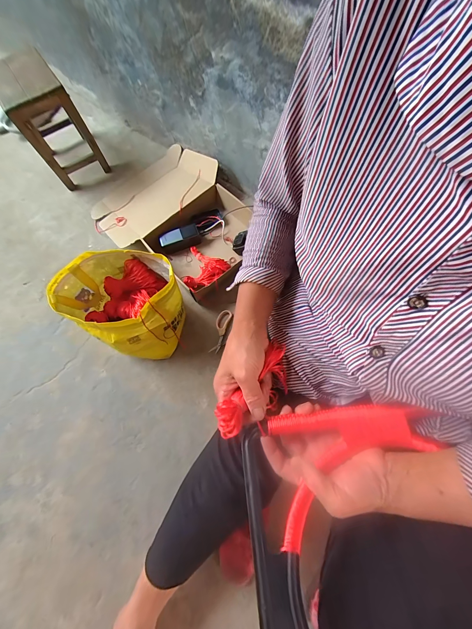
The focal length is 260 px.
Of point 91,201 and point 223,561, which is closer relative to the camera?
point 223,561

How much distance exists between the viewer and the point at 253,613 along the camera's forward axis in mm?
555

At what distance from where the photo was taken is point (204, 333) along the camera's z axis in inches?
31.59

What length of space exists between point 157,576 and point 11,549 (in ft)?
1.37

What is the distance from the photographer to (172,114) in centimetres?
82.7

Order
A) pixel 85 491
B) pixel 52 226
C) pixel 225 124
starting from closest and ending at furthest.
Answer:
pixel 85 491, pixel 225 124, pixel 52 226

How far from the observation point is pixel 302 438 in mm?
348

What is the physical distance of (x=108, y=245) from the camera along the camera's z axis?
90.2cm

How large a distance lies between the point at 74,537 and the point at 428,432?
0.79 metres

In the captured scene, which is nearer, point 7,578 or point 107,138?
point 7,578

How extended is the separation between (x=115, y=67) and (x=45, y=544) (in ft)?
4.52

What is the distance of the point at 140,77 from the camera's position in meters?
0.79

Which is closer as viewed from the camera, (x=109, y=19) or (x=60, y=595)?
(x=60, y=595)

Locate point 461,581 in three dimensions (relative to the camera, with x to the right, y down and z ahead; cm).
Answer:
(24.9, 29.4, 28.6)

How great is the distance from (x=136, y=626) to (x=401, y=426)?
591 mm

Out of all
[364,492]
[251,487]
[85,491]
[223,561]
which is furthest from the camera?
[85,491]

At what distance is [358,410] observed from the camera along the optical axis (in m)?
0.33

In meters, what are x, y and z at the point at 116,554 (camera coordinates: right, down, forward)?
(-0.275, 0.556, 0.599)

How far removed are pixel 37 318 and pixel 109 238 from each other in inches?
13.59

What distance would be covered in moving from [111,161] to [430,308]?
1.18 meters

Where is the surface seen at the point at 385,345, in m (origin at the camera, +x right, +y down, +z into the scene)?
(0.158, 0.033, 0.272)

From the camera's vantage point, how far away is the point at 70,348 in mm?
783

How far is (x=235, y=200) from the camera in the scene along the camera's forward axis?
840 mm
